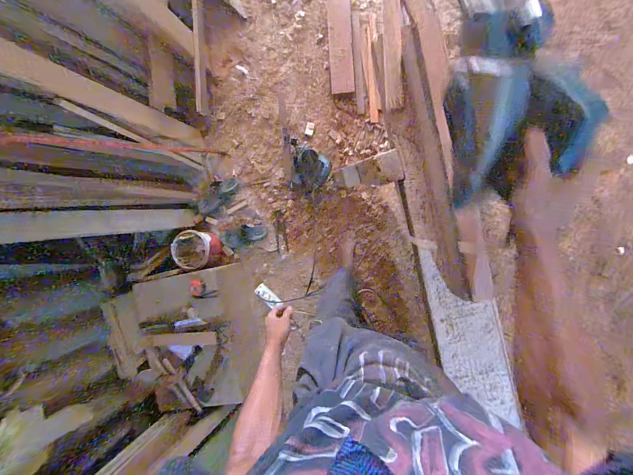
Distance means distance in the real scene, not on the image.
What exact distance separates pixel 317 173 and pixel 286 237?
0.36 m

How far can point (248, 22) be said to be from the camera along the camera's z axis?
1.53 meters

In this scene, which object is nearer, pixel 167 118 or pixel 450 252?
pixel 450 252

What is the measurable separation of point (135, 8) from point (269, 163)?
2.658ft

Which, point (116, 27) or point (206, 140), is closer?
point (116, 27)

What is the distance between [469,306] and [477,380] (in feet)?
0.54

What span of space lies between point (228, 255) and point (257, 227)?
22.1 cm

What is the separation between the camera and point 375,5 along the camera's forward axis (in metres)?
1.41

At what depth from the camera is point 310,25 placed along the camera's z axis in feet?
4.80

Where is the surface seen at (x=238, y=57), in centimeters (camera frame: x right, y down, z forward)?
(-41.2, -94.5, 149.8)

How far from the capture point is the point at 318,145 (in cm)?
142.6

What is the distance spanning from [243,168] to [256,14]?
826mm

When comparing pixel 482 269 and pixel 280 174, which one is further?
pixel 280 174

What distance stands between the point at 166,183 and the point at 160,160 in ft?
0.39

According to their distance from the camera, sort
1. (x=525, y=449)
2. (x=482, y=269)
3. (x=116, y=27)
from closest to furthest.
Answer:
(x=525, y=449), (x=482, y=269), (x=116, y=27)

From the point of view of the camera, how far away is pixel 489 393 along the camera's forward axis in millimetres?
622

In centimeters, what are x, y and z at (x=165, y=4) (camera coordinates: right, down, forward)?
(-68.1, -105.0, 128.4)

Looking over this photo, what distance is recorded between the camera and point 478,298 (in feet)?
2.03

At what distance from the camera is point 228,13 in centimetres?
152.1

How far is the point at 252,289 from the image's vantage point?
1.53m

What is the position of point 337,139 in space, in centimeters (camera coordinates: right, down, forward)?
(10.3, -48.6, 141.9)

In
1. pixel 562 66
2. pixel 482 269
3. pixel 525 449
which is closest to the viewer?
pixel 525 449

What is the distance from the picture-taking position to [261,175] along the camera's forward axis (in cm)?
150.6
